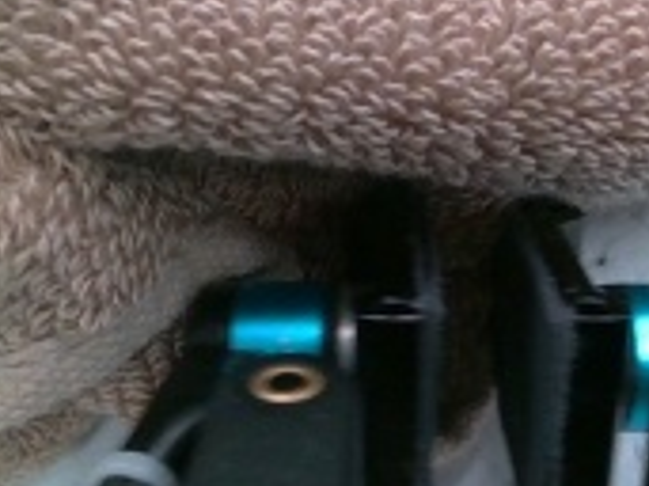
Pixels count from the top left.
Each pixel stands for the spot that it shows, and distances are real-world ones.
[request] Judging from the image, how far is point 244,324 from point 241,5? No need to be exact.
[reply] 3 cm
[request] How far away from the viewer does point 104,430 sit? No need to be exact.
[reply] 9 cm
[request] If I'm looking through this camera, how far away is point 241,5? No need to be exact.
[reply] 7 cm
